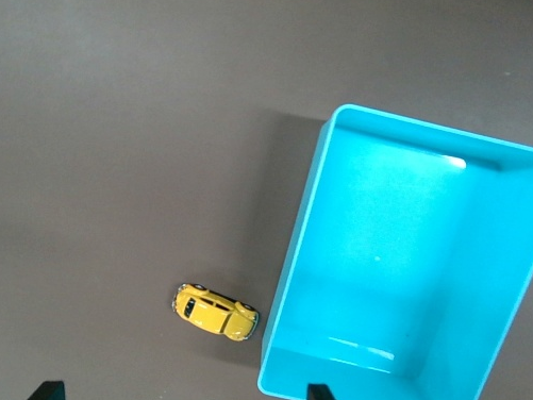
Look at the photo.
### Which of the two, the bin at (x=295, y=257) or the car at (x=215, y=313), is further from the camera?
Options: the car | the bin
the car

